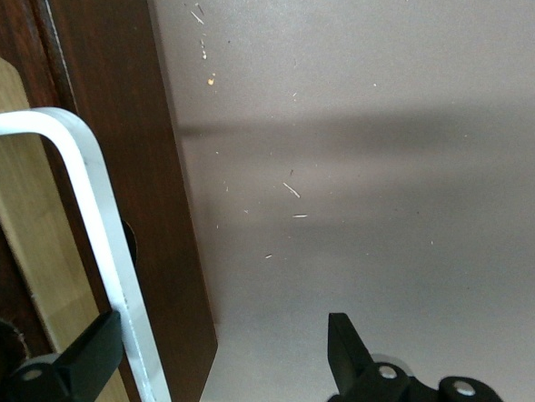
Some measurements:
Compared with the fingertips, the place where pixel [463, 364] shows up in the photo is lower.
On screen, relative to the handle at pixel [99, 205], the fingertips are lower.
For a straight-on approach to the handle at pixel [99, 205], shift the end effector 44 mm left and 59 mm up.
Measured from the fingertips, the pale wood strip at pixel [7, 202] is 103 mm away.
